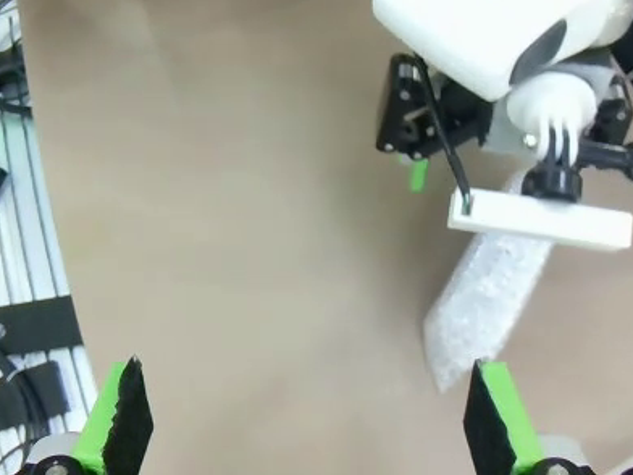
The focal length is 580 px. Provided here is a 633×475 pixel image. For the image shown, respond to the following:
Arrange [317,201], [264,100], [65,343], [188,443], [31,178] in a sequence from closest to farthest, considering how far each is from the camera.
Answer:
[188,443]
[317,201]
[264,100]
[65,343]
[31,178]

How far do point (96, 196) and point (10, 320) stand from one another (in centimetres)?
21.9

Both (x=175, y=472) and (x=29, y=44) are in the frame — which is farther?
(x=29, y=44)

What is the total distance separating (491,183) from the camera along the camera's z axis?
51.8cm

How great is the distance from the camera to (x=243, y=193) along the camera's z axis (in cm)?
51.3

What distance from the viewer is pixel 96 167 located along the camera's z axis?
521mm

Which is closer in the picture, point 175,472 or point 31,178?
point 175,472

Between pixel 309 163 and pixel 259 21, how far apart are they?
172mm

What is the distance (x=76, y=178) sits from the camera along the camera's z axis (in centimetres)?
51.8

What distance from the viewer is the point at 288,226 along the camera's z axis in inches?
19.83

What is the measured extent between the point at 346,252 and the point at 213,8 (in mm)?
298

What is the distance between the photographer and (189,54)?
0.56 meters

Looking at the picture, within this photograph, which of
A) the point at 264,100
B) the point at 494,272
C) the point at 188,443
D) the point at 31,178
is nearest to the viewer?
the point at 494,272

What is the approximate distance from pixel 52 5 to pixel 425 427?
58.6cm

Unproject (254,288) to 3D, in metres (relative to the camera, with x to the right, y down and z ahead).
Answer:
(-0.051, 0.043, 0.486)

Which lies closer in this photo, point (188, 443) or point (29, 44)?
point (188, 443)

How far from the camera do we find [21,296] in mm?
626

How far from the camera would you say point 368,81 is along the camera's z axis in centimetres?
55.1

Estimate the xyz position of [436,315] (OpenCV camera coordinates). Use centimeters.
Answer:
(8.8, 5.7, 42.1)

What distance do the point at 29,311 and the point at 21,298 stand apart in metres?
0.03

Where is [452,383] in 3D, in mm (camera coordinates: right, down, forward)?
(111, 119, 459)

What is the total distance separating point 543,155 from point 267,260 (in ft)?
1.00

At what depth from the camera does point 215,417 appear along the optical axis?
0.45 metres
